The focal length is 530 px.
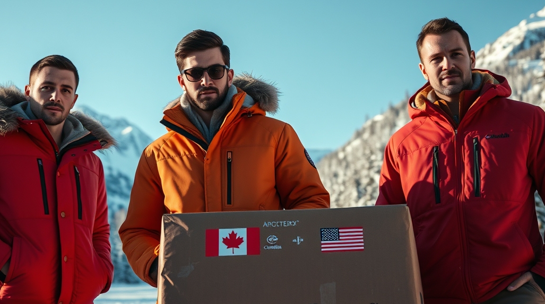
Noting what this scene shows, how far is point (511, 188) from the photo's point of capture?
3.13 m

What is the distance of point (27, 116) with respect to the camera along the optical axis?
12.4 ft

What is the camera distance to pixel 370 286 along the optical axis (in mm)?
2403

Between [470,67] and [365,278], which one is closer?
[365,278]

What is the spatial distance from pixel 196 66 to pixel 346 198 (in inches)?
2366

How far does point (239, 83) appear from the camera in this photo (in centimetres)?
383

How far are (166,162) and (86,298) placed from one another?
1115mm

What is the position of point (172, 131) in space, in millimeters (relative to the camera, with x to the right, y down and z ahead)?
(-678, -140, 3596)

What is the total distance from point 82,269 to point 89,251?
0.15 m

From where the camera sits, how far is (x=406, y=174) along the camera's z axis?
3.55m

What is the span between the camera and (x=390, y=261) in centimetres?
243

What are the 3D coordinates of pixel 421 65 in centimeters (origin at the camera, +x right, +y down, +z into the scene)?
(103, -60, 371)

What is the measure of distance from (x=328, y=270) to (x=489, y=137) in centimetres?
147

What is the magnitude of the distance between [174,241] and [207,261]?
0.59ft

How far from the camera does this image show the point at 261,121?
353 cm

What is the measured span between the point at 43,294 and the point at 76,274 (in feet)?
0.88

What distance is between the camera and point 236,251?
8.01 feet

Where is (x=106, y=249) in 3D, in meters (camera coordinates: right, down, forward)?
(-1.26, 0.74, 4.02)

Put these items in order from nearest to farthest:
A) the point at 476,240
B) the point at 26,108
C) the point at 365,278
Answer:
the point at 365,278
the point at 476,240
the point at 26,108

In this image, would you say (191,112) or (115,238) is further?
(115,238)

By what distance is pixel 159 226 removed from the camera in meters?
3.55

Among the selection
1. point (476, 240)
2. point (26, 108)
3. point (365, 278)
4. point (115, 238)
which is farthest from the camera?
point (115, 238)

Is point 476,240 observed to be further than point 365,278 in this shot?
Yes
